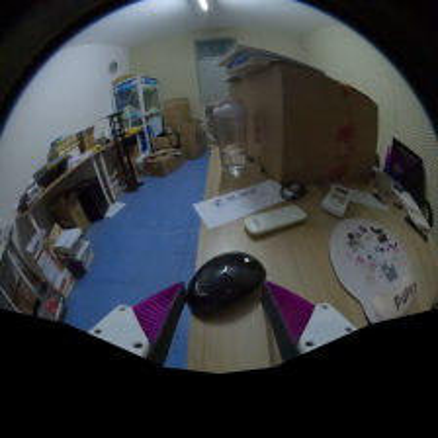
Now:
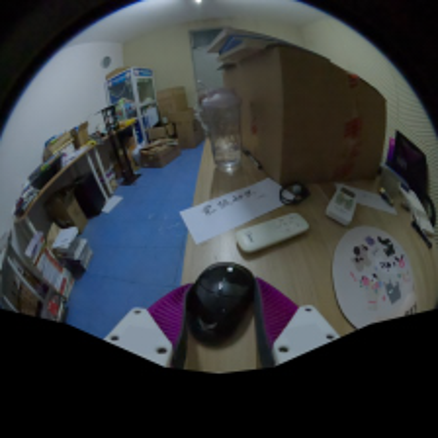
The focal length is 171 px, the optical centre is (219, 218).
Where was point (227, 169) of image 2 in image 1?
[234, 172]
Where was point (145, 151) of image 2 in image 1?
[149, 160]
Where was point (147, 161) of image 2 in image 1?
[151, 169]
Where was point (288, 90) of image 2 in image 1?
[288, 102]
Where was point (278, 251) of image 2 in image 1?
[281, 234]
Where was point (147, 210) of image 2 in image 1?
[150, 216]
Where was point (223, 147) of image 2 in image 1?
[231, 152]
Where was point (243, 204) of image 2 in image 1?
[249, 199]
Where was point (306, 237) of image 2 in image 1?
[304, 224]
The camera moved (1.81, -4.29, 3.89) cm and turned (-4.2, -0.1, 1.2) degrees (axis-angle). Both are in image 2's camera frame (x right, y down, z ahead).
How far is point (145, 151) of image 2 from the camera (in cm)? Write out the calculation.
In image 1: (149, 160)
Lens distortion: too large to triangulate
Depth ≈ 226.6 cm
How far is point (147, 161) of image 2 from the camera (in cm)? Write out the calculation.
In image 1: (151, 169)
Lens distortion: too large to triangulate
Depth ≈ 235.4 cm
